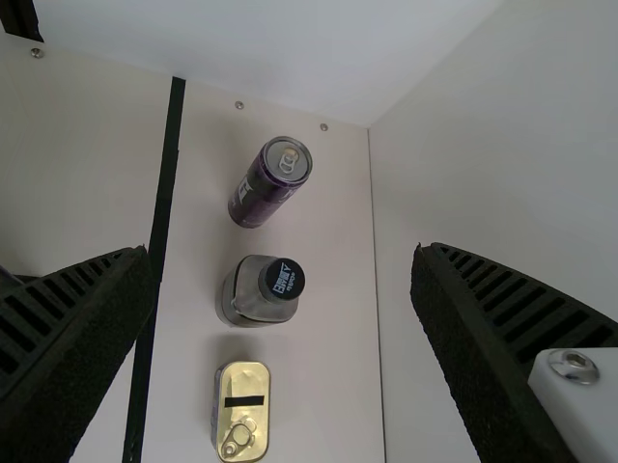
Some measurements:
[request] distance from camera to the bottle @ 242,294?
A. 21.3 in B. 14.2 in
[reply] B.
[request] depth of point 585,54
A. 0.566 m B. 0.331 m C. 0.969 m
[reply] B.
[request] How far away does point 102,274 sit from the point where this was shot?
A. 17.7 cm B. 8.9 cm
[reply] B.
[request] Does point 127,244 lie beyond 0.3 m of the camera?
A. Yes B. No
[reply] A.
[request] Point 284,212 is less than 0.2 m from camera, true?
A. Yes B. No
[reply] B.
